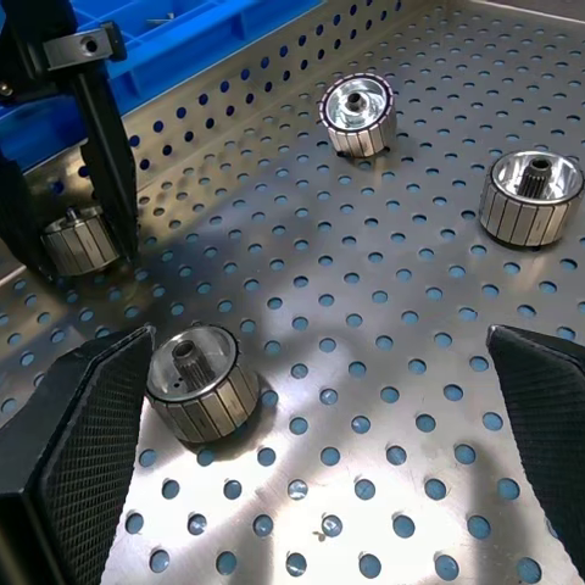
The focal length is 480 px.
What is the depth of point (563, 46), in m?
0.29
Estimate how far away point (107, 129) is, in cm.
18.8
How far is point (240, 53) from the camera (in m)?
0.27
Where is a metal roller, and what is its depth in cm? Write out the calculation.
Position in the image: (534, 188)
Edge pixels: (519, 245), (543, 153)
Span in pixels = sqrt((543 - 519)^2 + (245 - 153)^2) = 95 px
Real span: about 3.7 cm
Depth = focal length * real span / span in pixels = 480 * 3.7 / 95 = 18.7 cm
